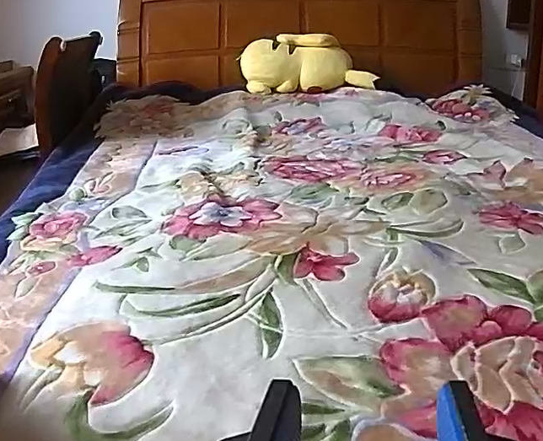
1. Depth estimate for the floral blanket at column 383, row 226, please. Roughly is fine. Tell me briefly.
Roughly 0.8 meters from the viewpoint.
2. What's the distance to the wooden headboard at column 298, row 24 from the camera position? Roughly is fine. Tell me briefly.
1.8 meters or so.
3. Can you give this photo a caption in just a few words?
Yellow plush toy on a flowery bed
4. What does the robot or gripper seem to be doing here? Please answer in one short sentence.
It seems to be facing a bed, perhaps to handle the blanket or the yellow plush toy.
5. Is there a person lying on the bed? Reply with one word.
No
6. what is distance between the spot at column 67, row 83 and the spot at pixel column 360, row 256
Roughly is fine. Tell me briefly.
Estimated: 1.0 meters.
